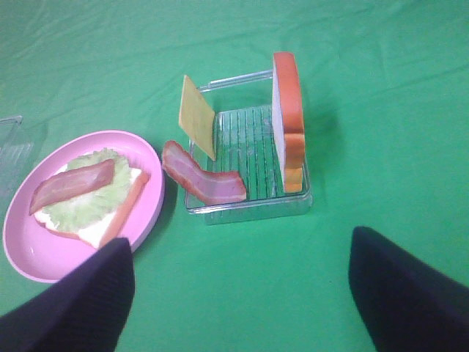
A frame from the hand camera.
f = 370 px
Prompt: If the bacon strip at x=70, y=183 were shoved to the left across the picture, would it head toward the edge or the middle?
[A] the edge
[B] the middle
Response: A

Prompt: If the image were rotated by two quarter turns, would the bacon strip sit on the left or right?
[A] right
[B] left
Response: A

